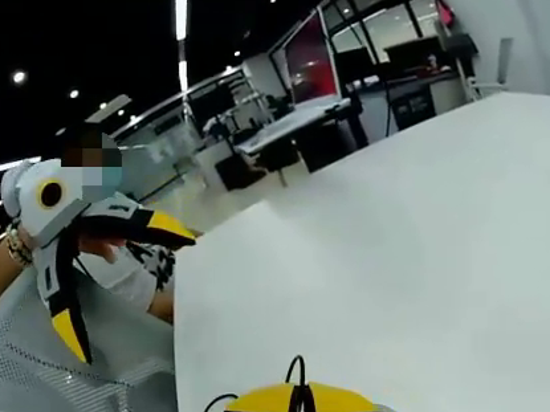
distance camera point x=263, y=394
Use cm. 8.2
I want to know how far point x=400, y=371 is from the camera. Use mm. 145
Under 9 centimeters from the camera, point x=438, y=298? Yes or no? No
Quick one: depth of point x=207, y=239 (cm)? 51.0
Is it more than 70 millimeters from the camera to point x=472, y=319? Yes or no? Yes
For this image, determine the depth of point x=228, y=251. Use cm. 42.2
